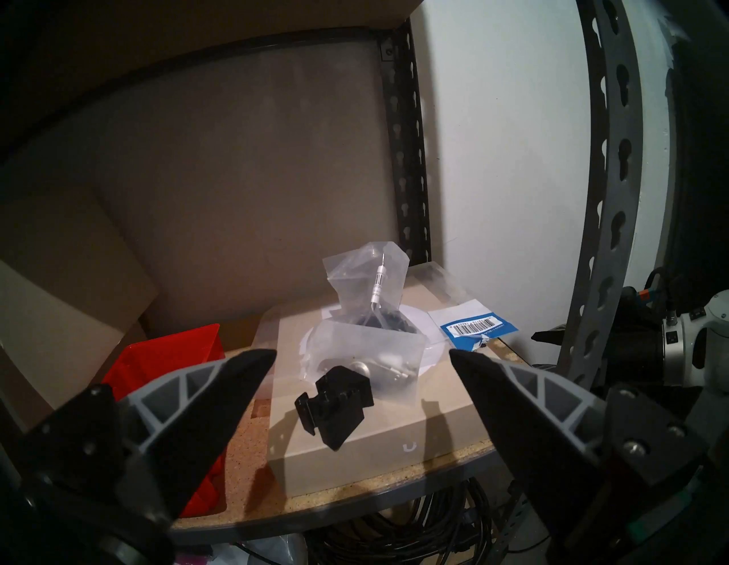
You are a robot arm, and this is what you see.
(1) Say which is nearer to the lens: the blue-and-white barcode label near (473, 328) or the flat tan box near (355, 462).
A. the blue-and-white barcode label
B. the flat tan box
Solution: B
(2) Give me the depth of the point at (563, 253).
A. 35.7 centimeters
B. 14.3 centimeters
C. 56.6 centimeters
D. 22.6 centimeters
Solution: C
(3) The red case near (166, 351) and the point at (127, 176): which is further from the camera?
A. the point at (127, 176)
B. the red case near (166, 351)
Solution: A
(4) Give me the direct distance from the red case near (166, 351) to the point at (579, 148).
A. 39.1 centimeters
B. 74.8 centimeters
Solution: B
